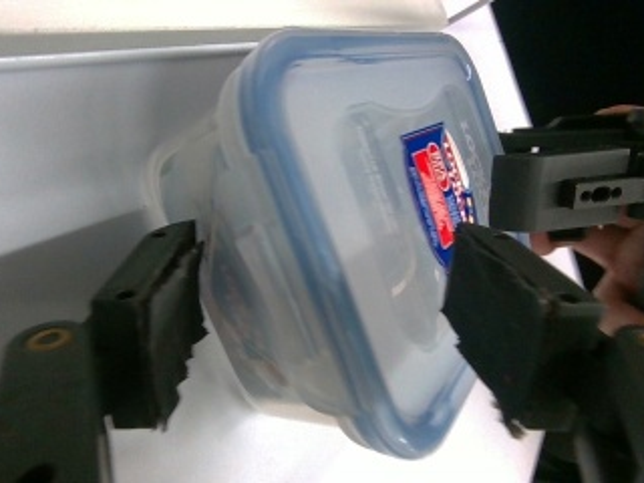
The image puts the surface at x=73, y=240 at a depth of 9.5cm.
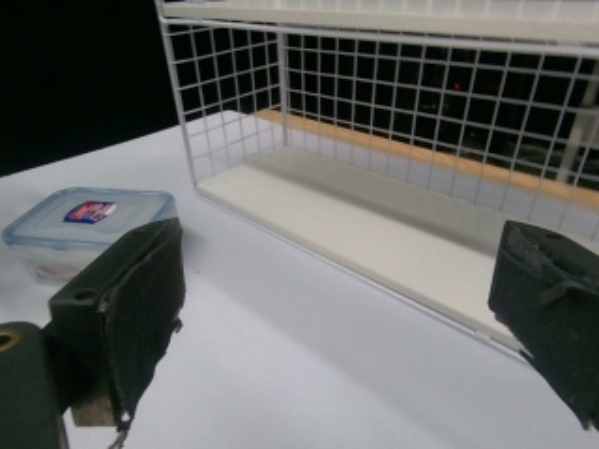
The image puts the surface at x=435, y=268 at a depth of 32.7cm.
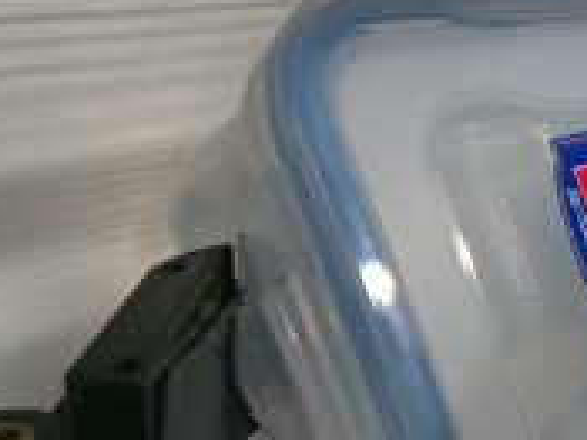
The image puts the surface at x=340, y=347 at a depth of 7.5cm.
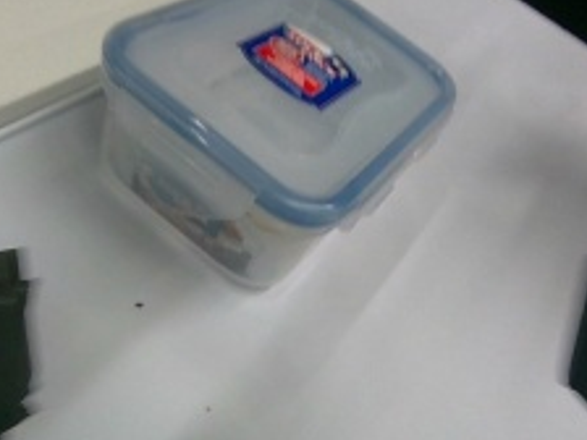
The image puts the surface at x=410, y=255 at a depth of 23.9cm.
